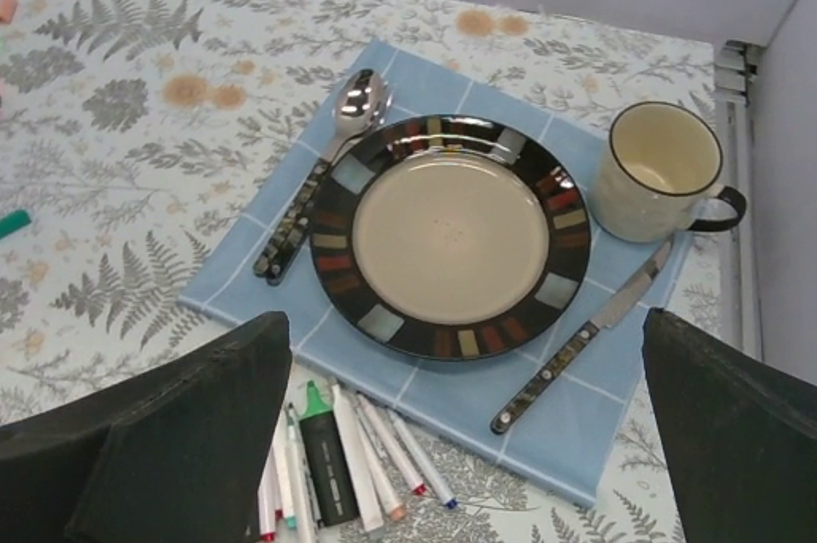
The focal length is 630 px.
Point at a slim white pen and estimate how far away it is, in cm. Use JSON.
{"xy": [347, 421], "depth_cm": 43.0}
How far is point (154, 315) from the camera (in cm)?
47.5
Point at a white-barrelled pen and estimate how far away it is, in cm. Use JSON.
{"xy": [388, 499], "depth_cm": 41.6}
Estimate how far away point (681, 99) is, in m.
0.617
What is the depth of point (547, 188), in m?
0.528
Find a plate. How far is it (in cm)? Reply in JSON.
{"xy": [452, 237], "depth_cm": 51.3}
